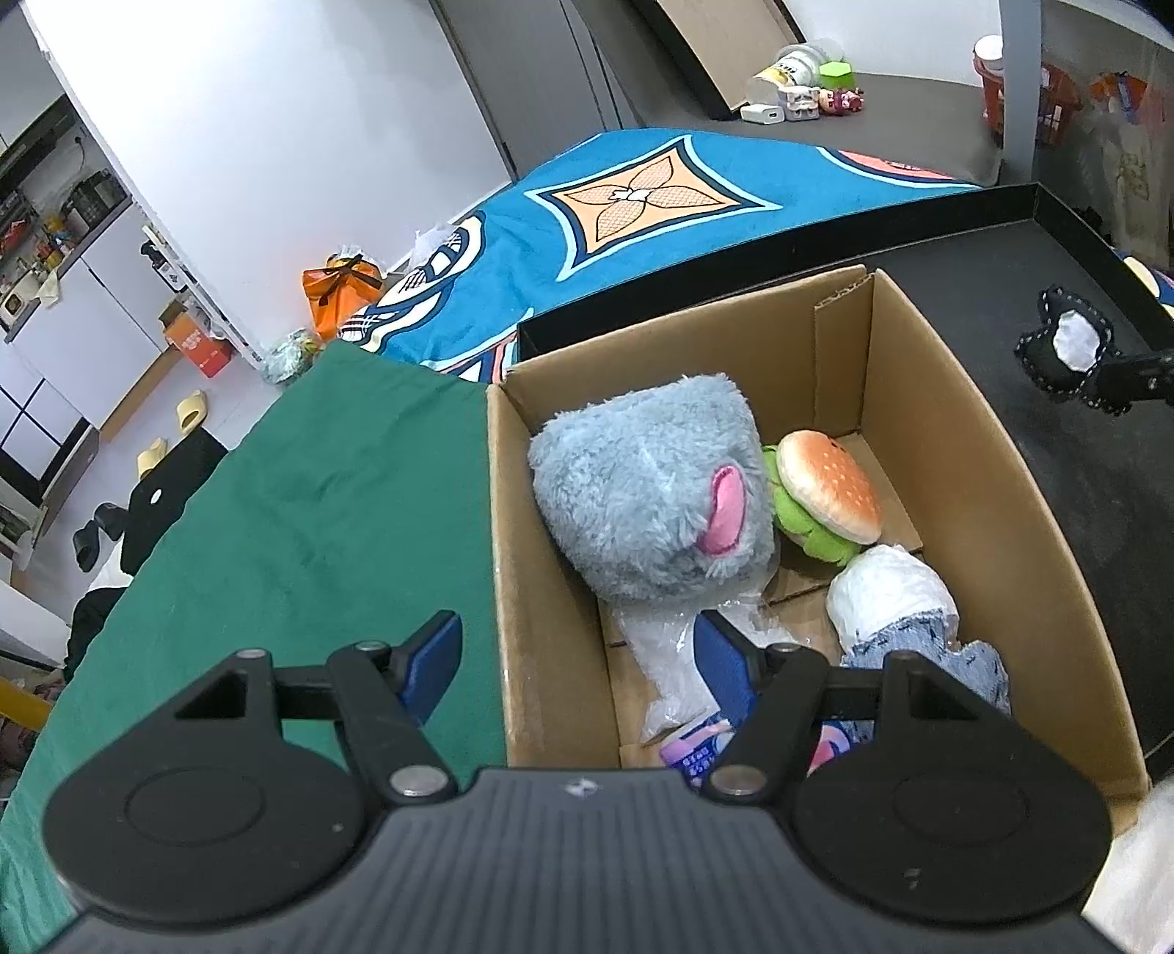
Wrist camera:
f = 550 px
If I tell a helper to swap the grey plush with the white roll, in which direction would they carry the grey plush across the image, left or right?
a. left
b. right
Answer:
b
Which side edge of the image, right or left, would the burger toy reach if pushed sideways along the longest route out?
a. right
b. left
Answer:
b
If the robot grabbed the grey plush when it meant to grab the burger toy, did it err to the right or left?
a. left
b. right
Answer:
a
